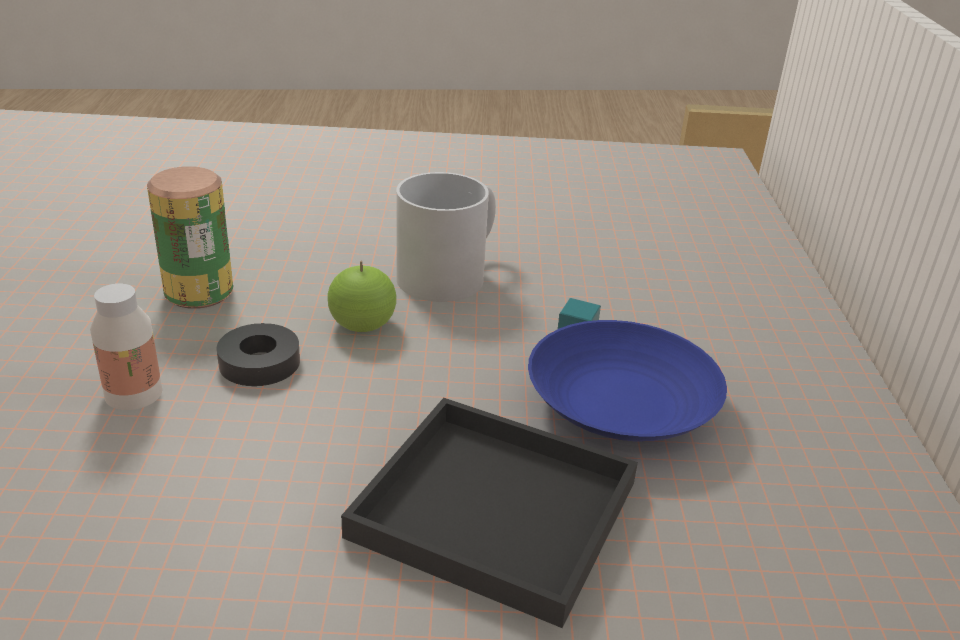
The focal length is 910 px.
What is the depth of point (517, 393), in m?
0.791
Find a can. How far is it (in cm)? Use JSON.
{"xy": [191, 236], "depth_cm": 83.5}
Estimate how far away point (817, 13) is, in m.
1.142
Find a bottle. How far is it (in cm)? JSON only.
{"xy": [125, 349], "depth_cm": 71.6}
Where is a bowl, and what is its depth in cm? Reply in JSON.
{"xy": [627, 380], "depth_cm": 80.8}
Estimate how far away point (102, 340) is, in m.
0.710
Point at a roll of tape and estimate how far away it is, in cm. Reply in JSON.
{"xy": [258, 366], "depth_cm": 77.3}
